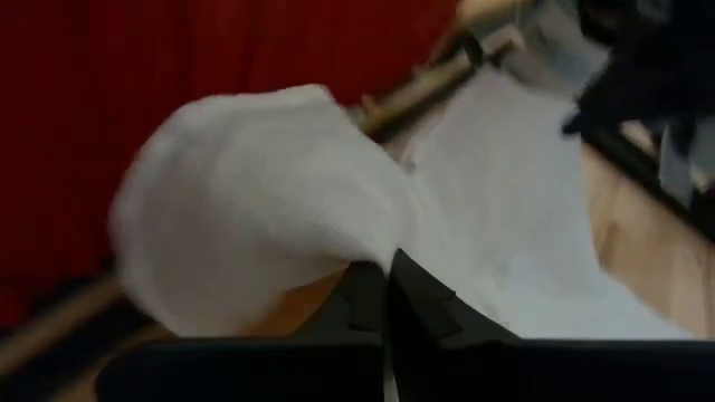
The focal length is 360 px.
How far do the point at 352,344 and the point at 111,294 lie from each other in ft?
0.74

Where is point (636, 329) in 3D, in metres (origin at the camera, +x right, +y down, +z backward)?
(0.258, 0.118, -0.335)

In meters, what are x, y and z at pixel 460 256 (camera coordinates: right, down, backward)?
(0.081, 0.042, -0.291)

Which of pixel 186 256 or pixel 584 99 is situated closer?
pixel 186 256

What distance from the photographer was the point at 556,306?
1.040 feet

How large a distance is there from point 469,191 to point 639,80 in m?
0.14

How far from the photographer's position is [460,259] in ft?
0.95

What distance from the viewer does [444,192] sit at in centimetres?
31.0

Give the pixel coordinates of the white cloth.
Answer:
(264,201)

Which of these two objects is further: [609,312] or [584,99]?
[609,312]

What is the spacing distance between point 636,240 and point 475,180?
26.5 centimetres

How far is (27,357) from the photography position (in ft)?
0.58

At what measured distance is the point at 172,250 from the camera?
0.445 ft

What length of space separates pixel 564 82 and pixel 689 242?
277 millimetres

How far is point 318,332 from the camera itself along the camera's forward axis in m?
0.06

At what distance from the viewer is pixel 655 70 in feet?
0.72

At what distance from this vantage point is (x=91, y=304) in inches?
7.87

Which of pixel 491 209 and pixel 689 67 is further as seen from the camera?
pixel 491 209
